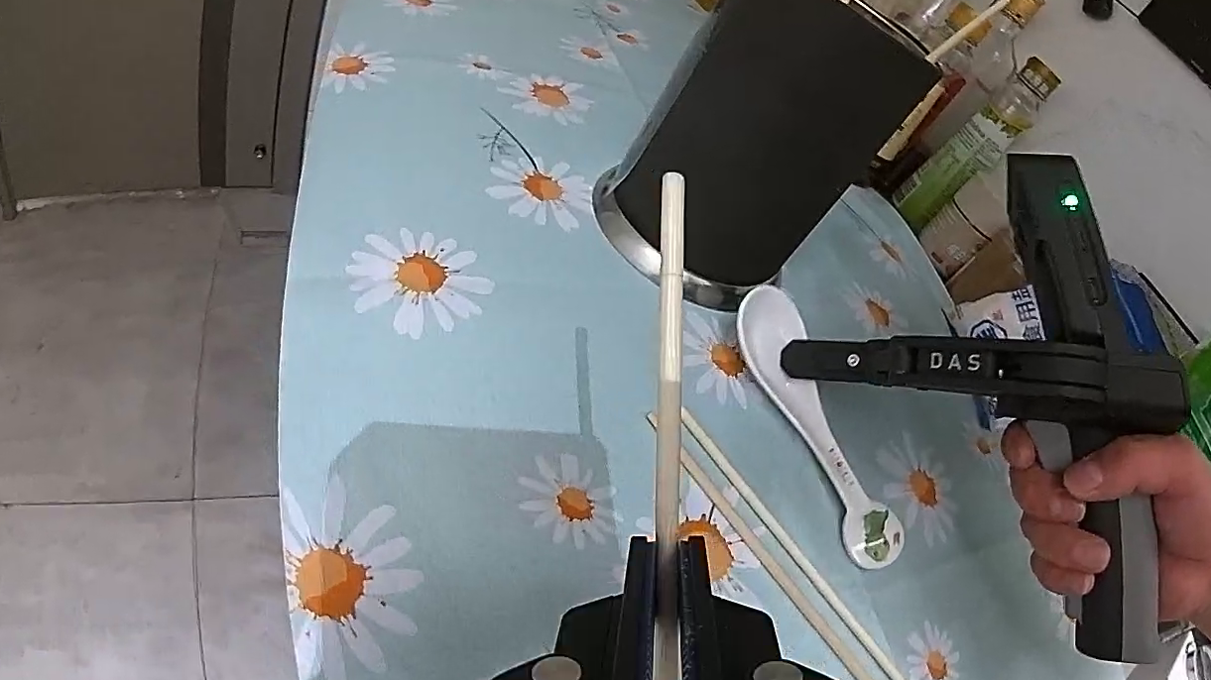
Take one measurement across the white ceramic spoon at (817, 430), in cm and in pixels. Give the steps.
Physical span ~ 14.5 cm
Endpoints: (750, 291), (883, 567)
Apparent span = sqrt((883 - 750)**2 + (567 - 291)**2) = 306 px
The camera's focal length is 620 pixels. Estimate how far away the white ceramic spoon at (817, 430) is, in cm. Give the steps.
Depth = focal length * physical span / apparent span = 620 * 14.5 / 306 = 29.4 cm
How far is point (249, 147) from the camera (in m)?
1.095
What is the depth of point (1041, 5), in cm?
39.0
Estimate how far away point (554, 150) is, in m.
0.335
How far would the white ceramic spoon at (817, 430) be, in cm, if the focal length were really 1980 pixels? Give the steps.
Depth = focal length * physical span / apparent span = 1980 * 14.5 / 306 = 93.8 cm
